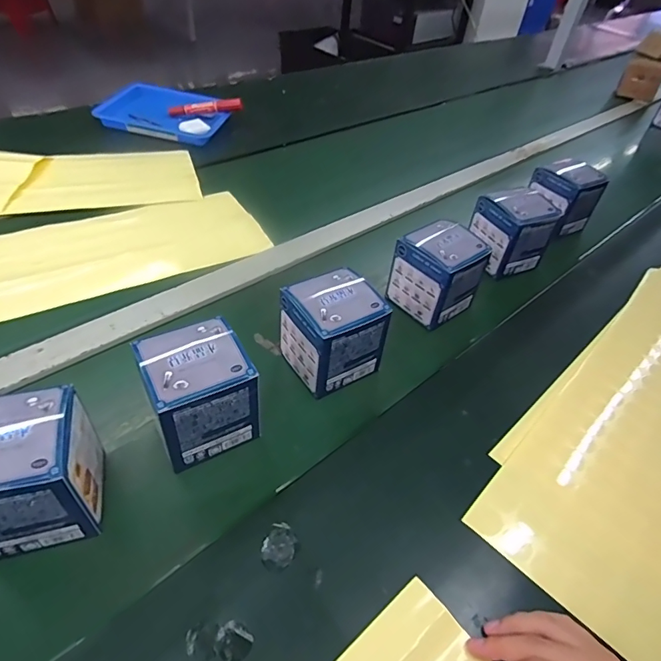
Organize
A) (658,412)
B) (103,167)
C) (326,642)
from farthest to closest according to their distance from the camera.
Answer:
(103,167), (658,412), (326,642)

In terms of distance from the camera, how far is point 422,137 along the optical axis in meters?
1.170

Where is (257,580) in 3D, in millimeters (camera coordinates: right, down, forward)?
(-54, 187, 337)

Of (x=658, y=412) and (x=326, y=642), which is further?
(x=658, y=412)

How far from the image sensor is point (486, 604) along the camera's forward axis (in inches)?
13.32

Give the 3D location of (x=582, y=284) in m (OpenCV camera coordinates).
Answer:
(0.388, -0.070, 0.696)

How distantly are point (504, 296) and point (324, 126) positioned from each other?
0.596 meters

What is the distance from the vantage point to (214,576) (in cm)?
33.3

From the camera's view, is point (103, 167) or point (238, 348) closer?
point (238, 348)

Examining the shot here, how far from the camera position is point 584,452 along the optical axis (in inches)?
17.27

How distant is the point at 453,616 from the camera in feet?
1.088

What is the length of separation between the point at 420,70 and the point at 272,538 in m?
1.413

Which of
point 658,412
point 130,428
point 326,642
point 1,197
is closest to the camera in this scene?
point 326,642

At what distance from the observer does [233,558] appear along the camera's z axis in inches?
13.55

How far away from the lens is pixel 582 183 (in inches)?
27.16

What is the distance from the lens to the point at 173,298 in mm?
549

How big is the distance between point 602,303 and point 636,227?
0.162 meters

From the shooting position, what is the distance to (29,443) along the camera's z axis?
0.301m

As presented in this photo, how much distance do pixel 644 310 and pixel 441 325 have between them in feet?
0.926

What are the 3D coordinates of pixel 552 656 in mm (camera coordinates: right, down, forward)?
(142, 208, 289)

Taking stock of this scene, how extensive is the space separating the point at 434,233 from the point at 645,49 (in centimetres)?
182.0

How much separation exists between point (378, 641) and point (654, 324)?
0.529 metres

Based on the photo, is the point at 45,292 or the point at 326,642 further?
the point at 45,292
